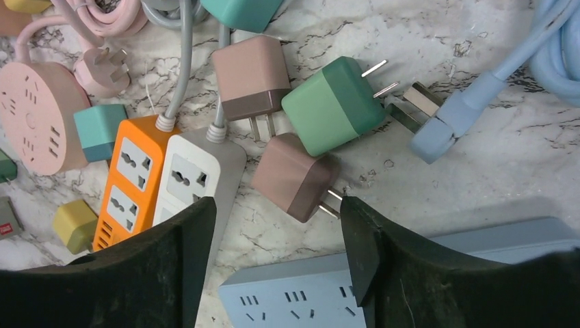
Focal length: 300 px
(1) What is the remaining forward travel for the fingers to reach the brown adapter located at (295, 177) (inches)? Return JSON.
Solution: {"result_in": 1.1}
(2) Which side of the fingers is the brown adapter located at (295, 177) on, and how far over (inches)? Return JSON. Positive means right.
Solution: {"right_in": 0.3}
